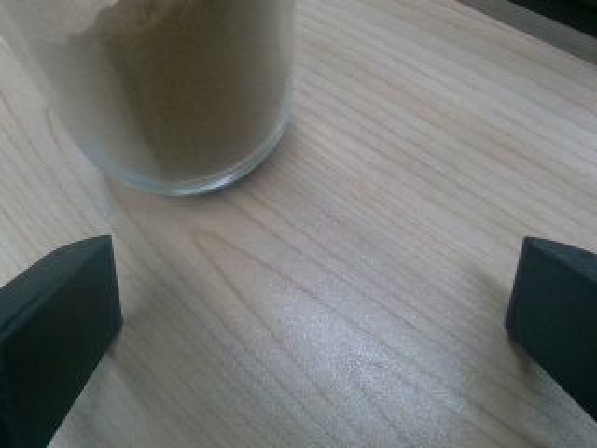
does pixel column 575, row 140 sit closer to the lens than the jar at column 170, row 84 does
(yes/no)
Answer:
No.
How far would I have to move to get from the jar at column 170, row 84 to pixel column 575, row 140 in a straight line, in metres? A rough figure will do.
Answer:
0.12 metres.
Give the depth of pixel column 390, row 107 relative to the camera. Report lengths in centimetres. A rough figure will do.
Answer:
14 centimetres.
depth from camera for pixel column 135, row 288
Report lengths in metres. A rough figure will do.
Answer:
0.11 metres.
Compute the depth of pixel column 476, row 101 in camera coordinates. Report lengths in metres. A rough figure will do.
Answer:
0.14 metres.
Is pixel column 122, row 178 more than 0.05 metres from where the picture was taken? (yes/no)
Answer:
Yes.
